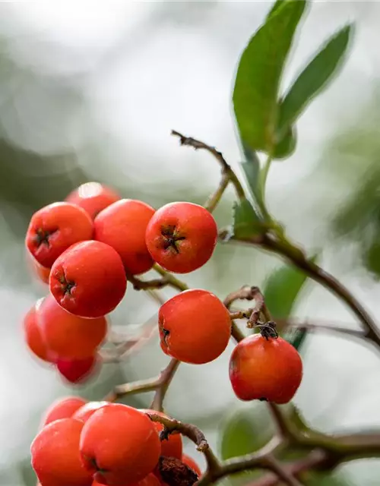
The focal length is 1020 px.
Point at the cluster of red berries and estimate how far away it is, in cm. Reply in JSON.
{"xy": [103, 266], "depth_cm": 12.4}
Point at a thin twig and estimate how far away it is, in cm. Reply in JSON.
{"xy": [217, 156], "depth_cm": 13.4}
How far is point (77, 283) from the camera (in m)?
0.124
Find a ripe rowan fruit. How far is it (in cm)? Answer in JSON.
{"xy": [88, 279], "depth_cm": 12.3}
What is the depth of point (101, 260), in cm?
12.4
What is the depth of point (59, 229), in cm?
12.9
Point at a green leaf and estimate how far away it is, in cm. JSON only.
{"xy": [313, 78], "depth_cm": 14.8}
